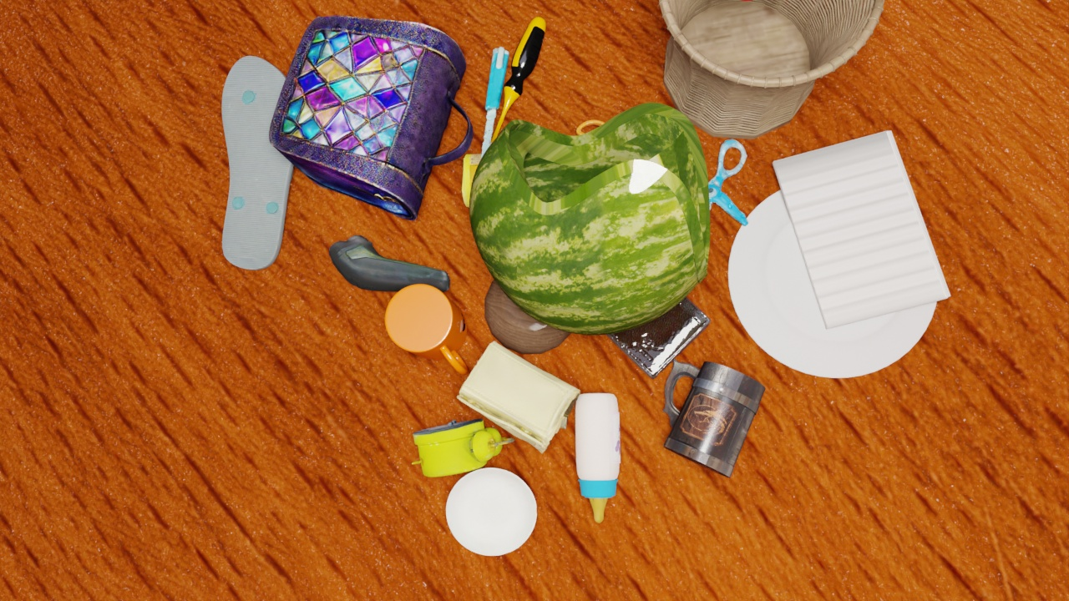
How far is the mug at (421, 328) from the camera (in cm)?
89.7
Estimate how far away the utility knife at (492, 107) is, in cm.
95.2
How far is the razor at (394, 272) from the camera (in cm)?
94.3
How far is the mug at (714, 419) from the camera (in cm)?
87.2
